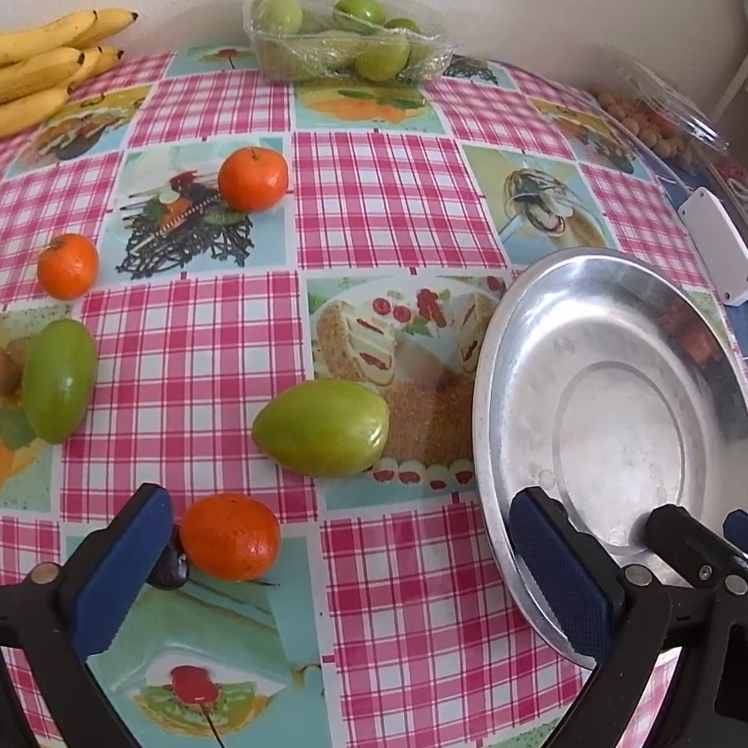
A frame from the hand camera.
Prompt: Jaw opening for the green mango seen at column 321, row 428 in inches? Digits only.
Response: 2.0

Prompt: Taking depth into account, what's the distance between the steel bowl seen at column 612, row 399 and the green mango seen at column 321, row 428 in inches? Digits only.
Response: 6.9

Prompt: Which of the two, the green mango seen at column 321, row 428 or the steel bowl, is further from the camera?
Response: steel bowl

